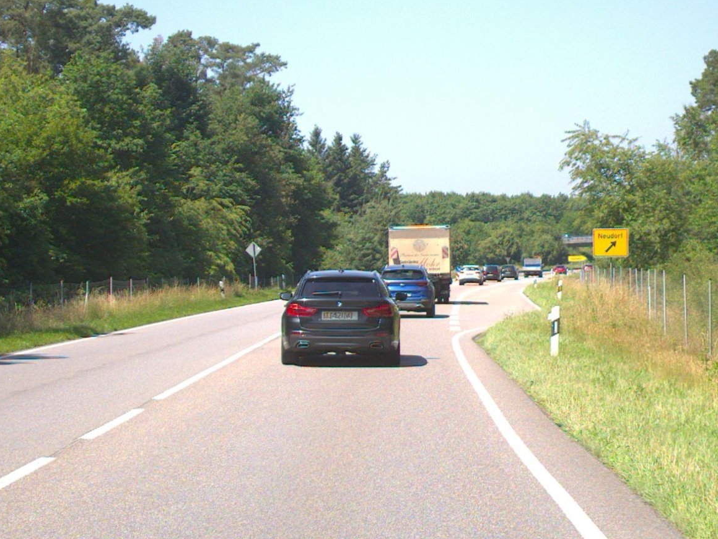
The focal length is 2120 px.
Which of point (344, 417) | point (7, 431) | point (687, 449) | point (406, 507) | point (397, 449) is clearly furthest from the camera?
point (344, 417)

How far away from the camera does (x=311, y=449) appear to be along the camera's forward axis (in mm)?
17791

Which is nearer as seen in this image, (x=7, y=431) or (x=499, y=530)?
(x=499, y=530)

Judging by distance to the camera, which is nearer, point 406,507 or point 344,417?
point 406,507

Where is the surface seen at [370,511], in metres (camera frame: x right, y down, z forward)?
(0.07, 1.52, 13.40)

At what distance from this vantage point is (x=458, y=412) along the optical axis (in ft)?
73.7

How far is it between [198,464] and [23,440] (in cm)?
295

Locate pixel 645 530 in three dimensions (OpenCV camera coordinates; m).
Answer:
(1.68, 1.52, 12.41)

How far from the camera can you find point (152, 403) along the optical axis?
2364 centimetres

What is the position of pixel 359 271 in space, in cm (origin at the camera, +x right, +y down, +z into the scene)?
(0, 4, 3236)

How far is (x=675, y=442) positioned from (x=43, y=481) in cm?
528

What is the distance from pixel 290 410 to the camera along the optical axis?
22651 millimetres

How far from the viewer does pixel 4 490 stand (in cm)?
1431

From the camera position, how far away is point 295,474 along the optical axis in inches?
623

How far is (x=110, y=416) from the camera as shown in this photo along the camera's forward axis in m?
21.4

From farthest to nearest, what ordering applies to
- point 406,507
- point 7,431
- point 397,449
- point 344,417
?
point 344,417, point 7,431, point 397,449, point 406,507

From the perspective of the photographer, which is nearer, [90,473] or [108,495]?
[108,495]

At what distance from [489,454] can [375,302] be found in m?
14.4

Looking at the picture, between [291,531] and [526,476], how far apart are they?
375 centimetres

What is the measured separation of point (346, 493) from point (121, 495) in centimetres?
152

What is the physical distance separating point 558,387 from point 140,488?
11626 mm

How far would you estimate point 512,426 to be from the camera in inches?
805

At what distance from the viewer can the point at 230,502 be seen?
13.8m
